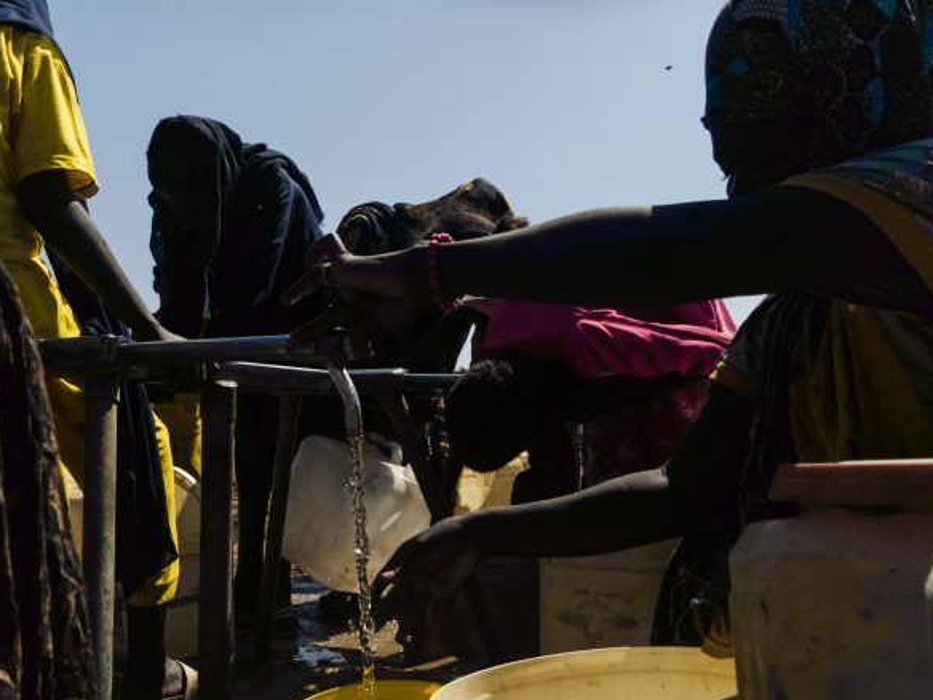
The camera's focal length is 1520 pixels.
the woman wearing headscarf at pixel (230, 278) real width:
1.3 feet
